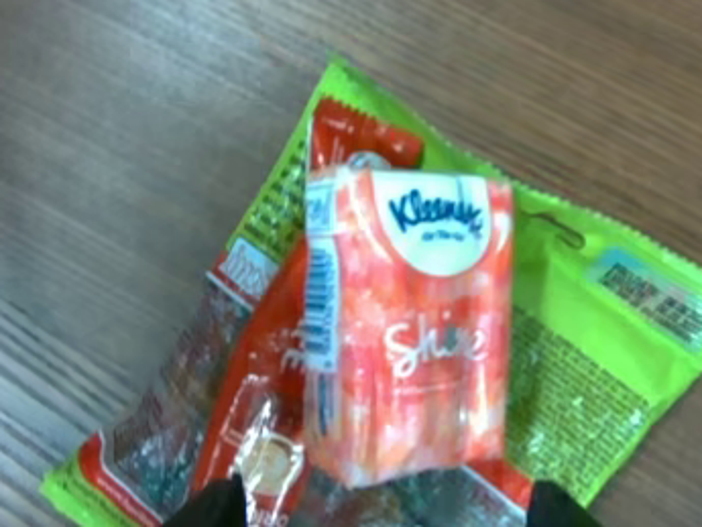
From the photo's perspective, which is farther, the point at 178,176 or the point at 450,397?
the point at 178,176

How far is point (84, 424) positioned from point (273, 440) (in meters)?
0.09

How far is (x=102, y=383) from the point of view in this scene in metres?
0.23

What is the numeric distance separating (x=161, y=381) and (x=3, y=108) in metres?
0.12

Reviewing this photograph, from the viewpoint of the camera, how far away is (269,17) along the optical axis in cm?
21.6

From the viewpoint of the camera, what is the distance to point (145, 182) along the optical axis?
8.81 inches

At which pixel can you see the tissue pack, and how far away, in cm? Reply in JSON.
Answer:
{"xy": [407, 320], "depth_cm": 15.3}

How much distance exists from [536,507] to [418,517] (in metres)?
0.11

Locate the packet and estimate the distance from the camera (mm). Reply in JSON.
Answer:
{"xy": [615, 320], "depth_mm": 188}

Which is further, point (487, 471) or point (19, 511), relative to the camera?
point (19, 511)

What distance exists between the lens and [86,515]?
20.7 cm

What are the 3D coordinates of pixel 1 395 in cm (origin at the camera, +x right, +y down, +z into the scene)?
(-12.1, 4.6, 23.3)

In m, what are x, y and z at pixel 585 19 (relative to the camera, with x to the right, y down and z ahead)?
(0.072, -0.075, 0.198)

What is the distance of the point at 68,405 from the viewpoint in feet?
0.75

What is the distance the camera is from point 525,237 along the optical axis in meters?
0.19

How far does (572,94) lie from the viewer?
0.652ft

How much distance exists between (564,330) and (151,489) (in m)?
0.13

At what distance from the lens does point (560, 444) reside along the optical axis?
0.18 meters
